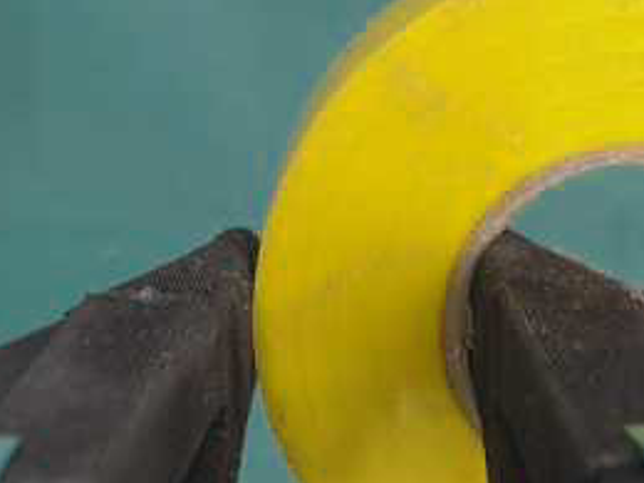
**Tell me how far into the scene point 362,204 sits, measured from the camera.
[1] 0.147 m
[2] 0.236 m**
1

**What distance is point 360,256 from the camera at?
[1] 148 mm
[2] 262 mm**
1

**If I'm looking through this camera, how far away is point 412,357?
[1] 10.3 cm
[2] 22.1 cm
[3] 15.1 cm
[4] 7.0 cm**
3

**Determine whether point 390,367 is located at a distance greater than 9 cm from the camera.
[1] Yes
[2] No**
1

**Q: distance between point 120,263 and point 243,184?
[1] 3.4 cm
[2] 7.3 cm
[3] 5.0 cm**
1

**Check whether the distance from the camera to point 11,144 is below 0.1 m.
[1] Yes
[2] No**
2

